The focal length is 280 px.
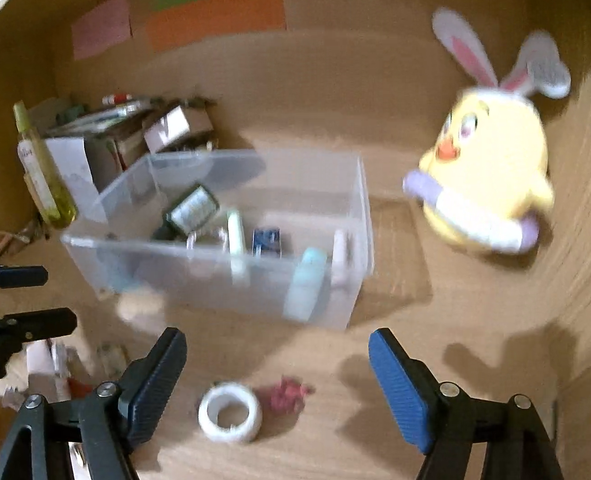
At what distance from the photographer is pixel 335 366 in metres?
0.188

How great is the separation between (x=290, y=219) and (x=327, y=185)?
0.058 metres

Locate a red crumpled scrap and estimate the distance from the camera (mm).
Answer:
(288, 393), 171 mm

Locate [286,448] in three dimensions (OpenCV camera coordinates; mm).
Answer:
(-3, 131, 141)

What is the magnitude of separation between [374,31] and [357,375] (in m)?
0.363

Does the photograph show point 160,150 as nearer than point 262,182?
No

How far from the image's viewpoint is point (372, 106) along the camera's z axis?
1.074 feet

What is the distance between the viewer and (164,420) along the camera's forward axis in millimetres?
150

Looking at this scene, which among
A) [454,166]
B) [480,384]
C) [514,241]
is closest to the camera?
[480,384]

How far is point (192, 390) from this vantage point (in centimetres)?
17.1

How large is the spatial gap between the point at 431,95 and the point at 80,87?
57.9 centimetres

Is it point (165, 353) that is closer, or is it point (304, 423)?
point (165, 353)

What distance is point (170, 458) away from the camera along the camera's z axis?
129mm

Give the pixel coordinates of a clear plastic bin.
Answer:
[354, 205]

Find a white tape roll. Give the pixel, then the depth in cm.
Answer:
(229,411), 16.0 cm

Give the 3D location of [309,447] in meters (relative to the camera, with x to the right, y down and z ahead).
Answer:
(0.011, 0.130, 0.142)

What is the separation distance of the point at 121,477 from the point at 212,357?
0.547ft

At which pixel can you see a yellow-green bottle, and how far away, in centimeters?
(43, 173), 27.2 centimeters

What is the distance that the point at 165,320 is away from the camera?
0.217m

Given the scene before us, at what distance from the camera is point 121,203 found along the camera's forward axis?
0.874 feet

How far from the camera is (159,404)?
0.229 feet

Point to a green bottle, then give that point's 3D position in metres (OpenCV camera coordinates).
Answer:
(191, 207), at (-0.104, -0.034, 0.267)
